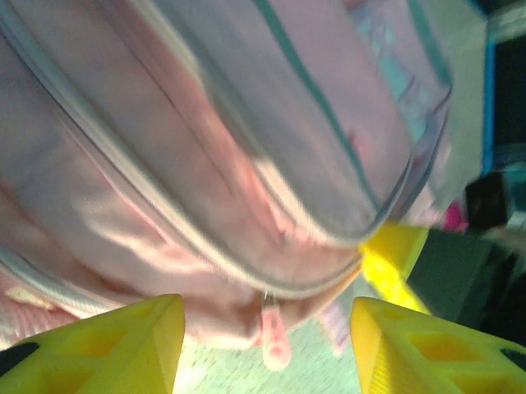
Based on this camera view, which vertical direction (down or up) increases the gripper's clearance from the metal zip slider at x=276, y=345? Up.
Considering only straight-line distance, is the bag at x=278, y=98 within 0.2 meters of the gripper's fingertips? Yes.
